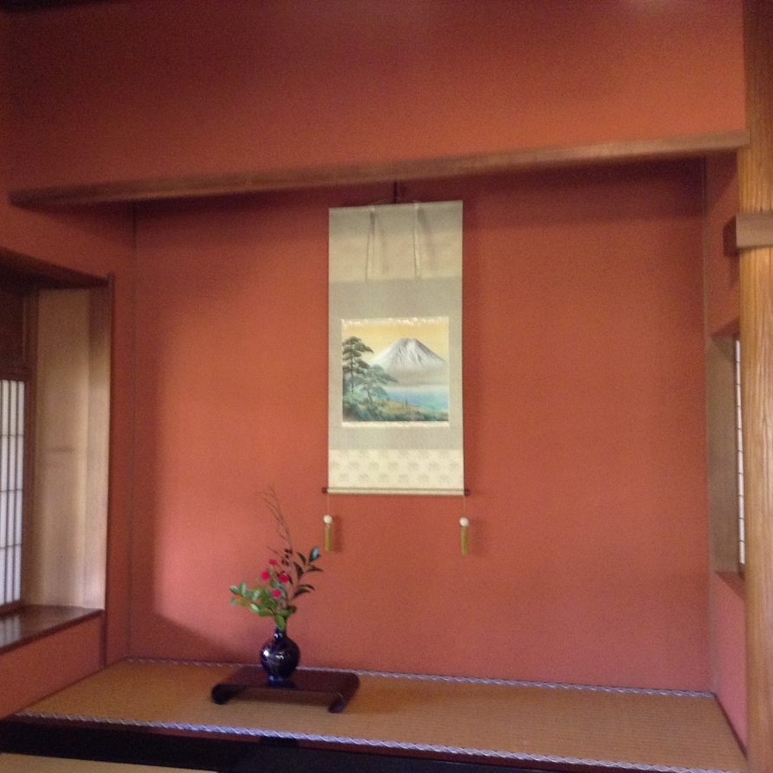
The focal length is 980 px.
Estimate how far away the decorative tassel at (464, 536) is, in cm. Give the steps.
Edge pixels: (463, 517), (463, 556)
Physical size ~ 17.1 cm
Size in pixels = 556 - 517 = 39 px
Depth = focal length * physical size / size in pixels = 980 * 17.1 / 39 = 429.7 cm
